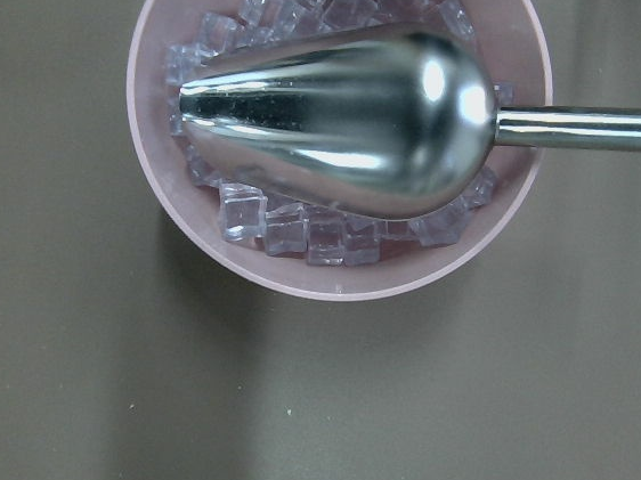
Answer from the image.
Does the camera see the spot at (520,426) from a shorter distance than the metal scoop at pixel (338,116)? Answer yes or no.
No.
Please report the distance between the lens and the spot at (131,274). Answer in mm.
340 millimeters.
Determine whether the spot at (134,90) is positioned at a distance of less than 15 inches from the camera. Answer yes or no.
Yes.
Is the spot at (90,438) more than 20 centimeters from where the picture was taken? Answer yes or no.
Yes.
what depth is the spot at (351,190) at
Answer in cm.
24.6 centimeters.
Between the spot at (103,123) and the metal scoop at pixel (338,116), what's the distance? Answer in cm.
18.3 centimeters.
